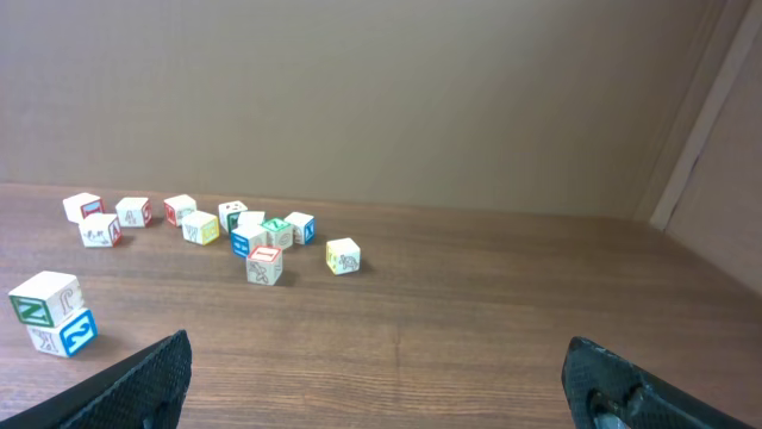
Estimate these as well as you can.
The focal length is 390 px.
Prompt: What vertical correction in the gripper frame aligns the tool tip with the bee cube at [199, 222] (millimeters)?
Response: down: 133

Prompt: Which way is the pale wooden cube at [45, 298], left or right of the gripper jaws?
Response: left

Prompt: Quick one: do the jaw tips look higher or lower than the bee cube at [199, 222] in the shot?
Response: lower

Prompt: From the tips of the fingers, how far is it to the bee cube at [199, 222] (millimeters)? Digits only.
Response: 433

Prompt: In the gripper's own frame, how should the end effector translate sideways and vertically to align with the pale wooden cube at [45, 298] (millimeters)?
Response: left: 245 and down: 102

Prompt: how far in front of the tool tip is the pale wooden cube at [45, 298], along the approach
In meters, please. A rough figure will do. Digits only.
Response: 0.16

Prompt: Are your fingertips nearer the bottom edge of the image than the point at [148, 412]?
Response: no

